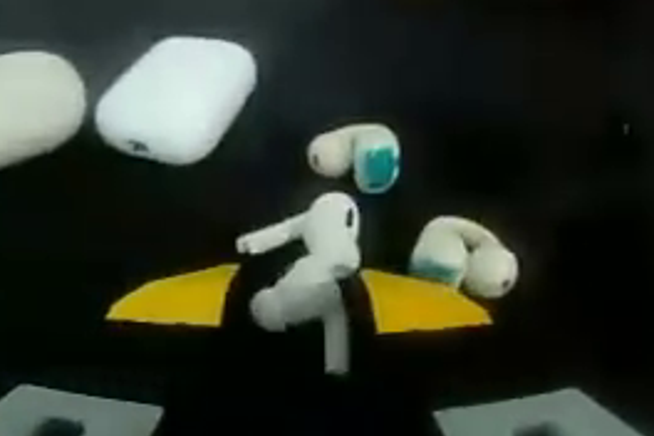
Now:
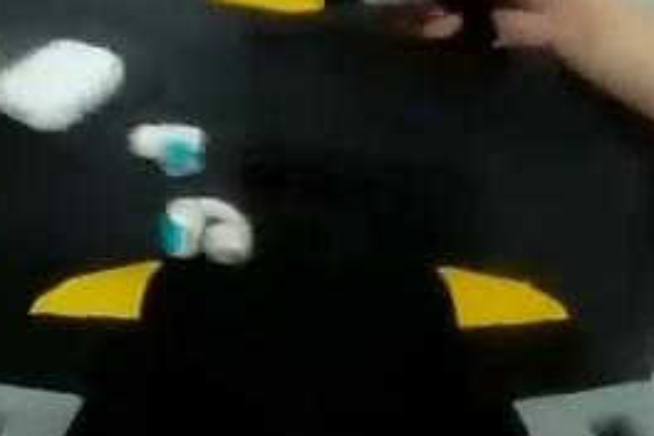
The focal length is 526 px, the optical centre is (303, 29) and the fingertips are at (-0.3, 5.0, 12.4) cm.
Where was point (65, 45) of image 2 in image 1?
[177, 45]
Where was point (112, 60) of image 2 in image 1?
[241, 56]
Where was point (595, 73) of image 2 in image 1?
out of view
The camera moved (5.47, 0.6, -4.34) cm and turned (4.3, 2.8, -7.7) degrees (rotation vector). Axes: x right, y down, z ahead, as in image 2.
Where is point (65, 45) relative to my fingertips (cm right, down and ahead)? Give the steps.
Same point in image 1: (177, 45)
Lens distortion: too large to triangulate
Estimated depth ≈ 23.4 cm
Right of the camera ≈ -11.4 cm
Down from the camera ≈ 0.8 cm
From the fingertips = (right, down, depth) - fingertips = (-11.4, 0.8, 23.4) - (-0.3, 5.0, 12.4) = (-11.1, -4.2, 11.0) cm
Would the fingertips close on that exact spot? no
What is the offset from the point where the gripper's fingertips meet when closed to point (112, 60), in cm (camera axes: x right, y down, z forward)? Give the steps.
Same point in image 1: (241, 56)
Lens distortion: too large to triangulate
Estimated depth ≈ 23.5 cm
Right of the camera ≈ -8.9 cm
Down from the camera ≈ 1.5 cm
From the fingertips = (right, down, depth) - fingertips = (-8.9, 1.5, 23.5) - (-0.3, 5.0, 12.4) = (-8.6, -3.5, 11.1) cm
Would the fingertips close on that exact spot? no
